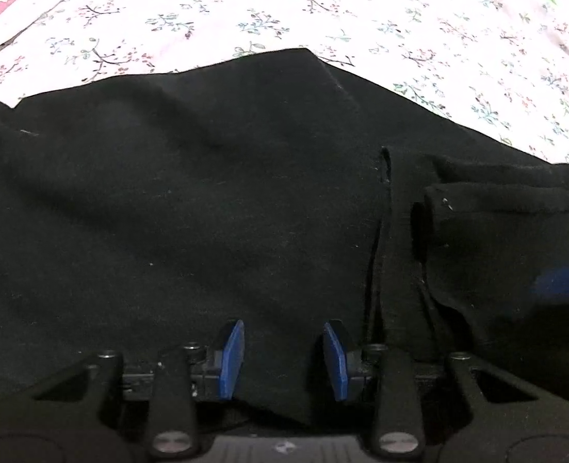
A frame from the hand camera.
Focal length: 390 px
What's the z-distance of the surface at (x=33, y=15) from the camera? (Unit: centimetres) It's 24.4 cm away.
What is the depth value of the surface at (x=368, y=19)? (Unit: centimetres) Looks like 30.8 cm.
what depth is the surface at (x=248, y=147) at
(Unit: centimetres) The depth is 16.6 cm.
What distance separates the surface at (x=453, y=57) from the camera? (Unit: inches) Approximately 12.1 in.
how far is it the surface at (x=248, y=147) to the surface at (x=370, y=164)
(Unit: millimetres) Close to 57 mm.
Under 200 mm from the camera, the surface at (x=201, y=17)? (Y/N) N.
